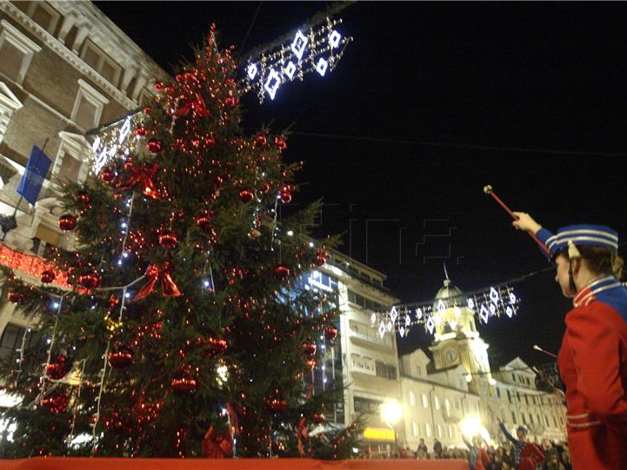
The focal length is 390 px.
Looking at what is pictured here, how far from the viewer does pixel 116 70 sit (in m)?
19.4

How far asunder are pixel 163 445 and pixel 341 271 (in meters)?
30.9

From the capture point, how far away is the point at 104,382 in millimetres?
5097

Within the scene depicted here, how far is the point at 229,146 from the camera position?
22.0 feet

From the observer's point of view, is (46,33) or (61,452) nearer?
(61,452)

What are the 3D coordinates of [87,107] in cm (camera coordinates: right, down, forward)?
(-1034, -585, 1785)

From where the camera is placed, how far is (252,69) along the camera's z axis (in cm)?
949

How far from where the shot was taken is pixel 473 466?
1224cm

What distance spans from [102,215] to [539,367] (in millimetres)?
33730

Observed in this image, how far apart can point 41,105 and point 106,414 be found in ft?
52.0

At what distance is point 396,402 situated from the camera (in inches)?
1424

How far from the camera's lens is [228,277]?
5.82 metres

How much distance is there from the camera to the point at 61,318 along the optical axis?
462 centimetres

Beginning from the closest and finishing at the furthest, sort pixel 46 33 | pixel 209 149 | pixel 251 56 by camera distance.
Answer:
pixel 209 149 < pixel 251 56 < pixel 46 33

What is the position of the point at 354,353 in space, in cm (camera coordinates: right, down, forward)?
(356, 1030, 3371)

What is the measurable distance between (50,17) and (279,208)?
51.1ft

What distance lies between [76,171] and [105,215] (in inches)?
510

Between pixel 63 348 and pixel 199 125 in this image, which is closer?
pixel 63 348

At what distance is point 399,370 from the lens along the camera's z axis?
39.7 meters

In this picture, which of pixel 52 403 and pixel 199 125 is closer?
pixel 52 403

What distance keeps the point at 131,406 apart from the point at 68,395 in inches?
40.8

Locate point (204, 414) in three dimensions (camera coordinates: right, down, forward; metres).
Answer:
(-1.28, 2.12, 4.58)

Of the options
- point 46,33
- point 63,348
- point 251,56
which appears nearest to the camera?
point 63,348
